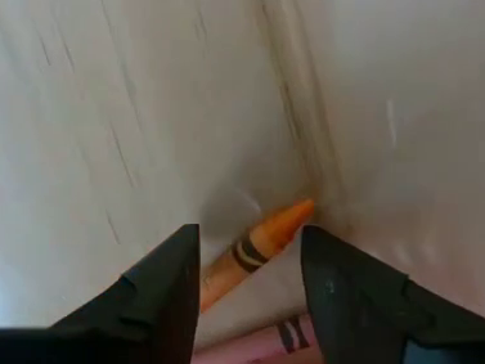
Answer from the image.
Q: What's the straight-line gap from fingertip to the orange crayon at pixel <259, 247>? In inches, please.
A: 0.1 inches.
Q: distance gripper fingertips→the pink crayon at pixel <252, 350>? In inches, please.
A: 1.5 inches.
